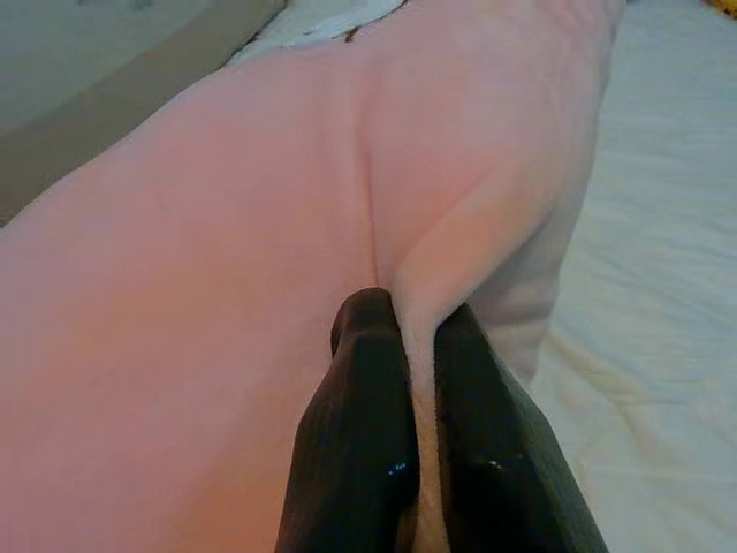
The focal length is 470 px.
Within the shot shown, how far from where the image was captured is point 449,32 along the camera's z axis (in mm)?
148

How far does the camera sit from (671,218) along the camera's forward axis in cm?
40.6

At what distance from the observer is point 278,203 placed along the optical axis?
128 mm

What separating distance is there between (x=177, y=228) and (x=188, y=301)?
24 millimetres

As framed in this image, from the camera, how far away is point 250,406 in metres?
0.10

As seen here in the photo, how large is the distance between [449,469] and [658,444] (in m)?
0.26

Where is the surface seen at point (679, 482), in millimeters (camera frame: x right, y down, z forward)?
(163, 110, 241)

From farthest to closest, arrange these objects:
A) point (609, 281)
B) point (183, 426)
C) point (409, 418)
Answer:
point (609, 281) → point (183, 426) → point (409, 418)

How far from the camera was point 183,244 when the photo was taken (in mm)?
125

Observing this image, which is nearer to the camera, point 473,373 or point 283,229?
point 473,373

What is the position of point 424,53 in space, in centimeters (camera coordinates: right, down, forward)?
(1.8, -6.6, 14.3)

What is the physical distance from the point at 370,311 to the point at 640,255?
36.9cm

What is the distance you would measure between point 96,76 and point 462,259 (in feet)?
1.50

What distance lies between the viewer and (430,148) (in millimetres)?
112

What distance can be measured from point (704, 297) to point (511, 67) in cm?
29.3

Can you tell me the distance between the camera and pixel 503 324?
0.11 m

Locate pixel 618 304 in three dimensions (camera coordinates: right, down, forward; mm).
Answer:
(180, 25, 332)

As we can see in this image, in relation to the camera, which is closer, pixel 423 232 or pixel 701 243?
pixel 423 232

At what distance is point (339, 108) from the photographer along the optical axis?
13.9cm

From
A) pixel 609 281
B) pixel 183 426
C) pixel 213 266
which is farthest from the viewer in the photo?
pixel 609 281

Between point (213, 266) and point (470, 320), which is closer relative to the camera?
point (470, 320)

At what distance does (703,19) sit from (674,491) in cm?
92.4

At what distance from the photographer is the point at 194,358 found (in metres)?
0.10
